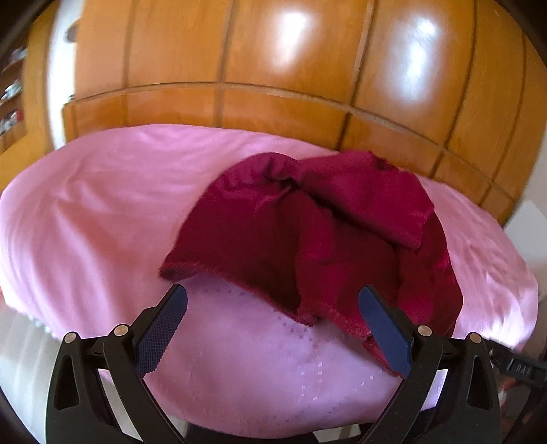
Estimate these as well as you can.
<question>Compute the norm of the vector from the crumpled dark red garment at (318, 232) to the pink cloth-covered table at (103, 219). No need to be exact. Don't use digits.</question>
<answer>twenty-eight centimetres</answer>
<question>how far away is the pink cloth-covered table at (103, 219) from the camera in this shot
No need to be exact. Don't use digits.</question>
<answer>twenty-two centimetres</answer>
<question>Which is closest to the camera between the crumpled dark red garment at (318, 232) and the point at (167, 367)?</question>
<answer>the point at (167, 367)</answer>
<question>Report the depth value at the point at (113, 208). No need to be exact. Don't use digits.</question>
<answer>twenty-three centimetres</answer>
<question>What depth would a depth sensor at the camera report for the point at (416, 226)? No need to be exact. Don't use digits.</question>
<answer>twenty-five centimetres</answer>
